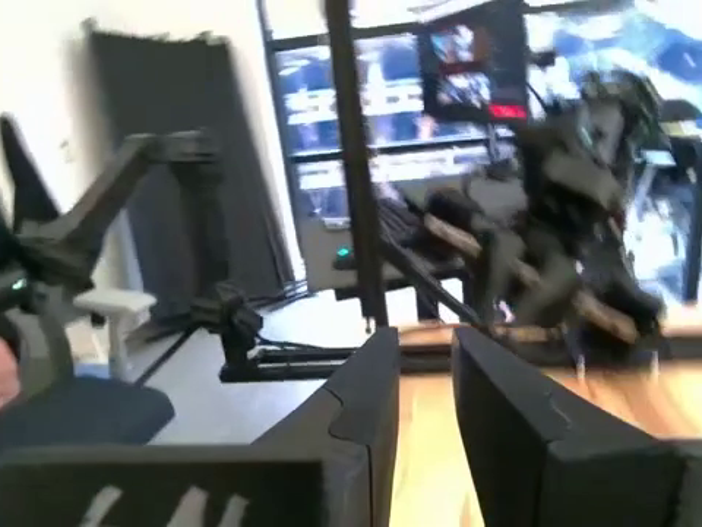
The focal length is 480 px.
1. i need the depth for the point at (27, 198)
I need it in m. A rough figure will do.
2.51 metres or so.
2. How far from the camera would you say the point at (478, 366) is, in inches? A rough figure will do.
Estimated at 3 inches.
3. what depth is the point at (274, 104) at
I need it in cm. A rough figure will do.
Around 342 centimetres.
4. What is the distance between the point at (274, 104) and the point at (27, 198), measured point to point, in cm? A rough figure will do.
Just about 163 centimetres.
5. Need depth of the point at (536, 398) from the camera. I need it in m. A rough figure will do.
About 0.07 metres from the camera.
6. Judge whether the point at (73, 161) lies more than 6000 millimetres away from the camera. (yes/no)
No.
